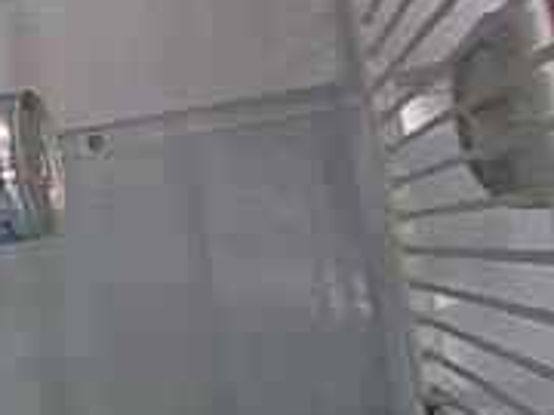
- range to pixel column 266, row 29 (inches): 15
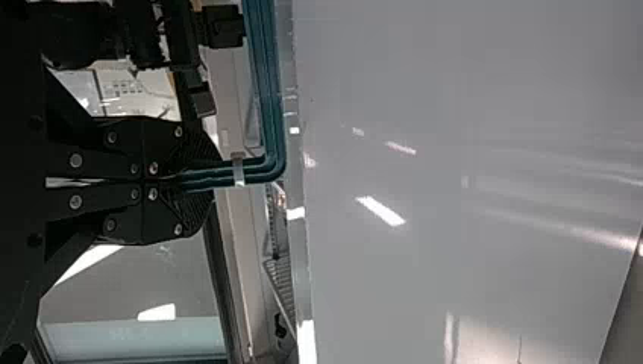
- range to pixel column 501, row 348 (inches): 15
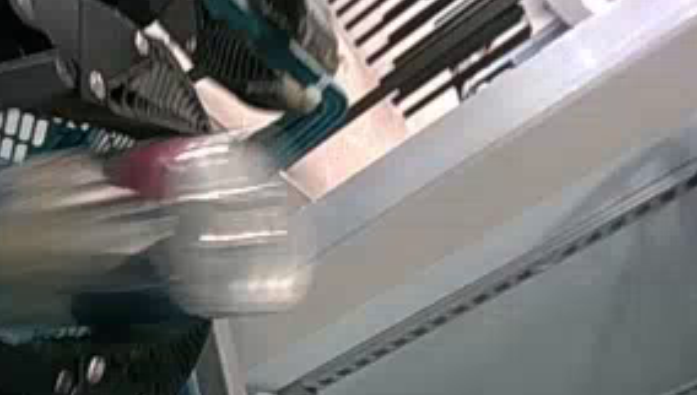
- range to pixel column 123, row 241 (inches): 5
